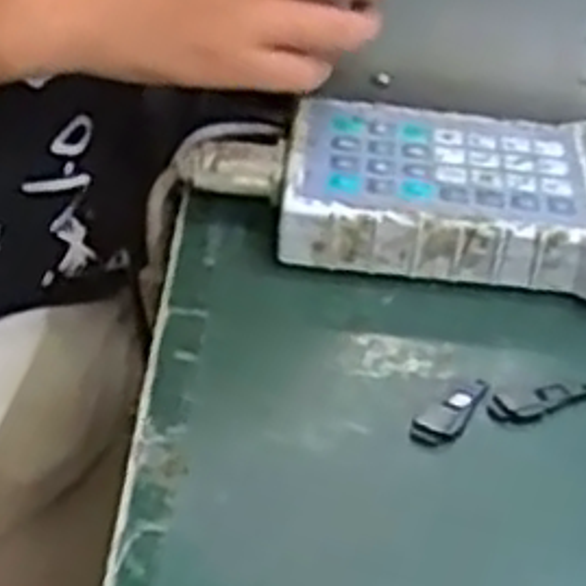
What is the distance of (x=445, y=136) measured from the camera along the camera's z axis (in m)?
0.553

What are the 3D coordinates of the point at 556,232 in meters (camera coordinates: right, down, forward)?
(0.102, -0.024, 0.508)

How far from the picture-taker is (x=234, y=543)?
1.332ft

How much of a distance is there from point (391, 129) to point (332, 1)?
0.204ft

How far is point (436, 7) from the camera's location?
580mm

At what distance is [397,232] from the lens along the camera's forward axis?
50.5 centimetres

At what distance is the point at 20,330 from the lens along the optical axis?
67.6cm

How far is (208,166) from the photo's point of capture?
0.545 meters

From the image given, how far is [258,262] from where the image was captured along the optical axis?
53.0 cm

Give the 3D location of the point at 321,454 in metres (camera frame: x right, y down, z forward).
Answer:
(0.009, 0.053, 0.438)

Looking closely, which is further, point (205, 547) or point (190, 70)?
point (190, 70)

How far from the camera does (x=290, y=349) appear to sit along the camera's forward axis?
0.479 metres

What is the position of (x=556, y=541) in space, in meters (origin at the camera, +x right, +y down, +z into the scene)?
(0.084, 0.079, 0.416)

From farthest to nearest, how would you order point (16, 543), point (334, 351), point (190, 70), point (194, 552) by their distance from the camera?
point (16, 543) > point (190, 70) > point (334, 351) > point (194, 552)

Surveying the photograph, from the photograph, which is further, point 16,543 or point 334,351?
point 16,543

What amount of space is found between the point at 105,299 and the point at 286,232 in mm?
266

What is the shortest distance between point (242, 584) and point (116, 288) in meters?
0.387

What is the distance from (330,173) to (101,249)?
22.1 centimetres

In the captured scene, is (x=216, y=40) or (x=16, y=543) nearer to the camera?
(x=216, y=40)

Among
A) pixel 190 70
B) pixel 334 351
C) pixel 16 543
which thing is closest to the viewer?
pixel 334 351

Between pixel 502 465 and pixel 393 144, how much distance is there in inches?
6.29

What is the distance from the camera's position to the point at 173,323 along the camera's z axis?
484 millimetres

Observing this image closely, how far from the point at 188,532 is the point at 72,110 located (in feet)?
1.010
